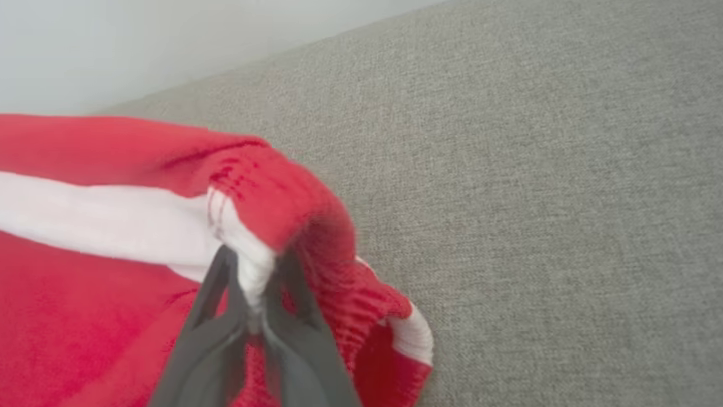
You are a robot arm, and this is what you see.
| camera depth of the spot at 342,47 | 12.6 inches. |
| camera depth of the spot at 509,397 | 5.4 inches. |
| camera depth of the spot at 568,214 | 6.8 inches. |
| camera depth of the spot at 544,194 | 7.2 inches. |
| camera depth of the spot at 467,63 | 9.9 inches. |
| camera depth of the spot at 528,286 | 6.2 inches. |
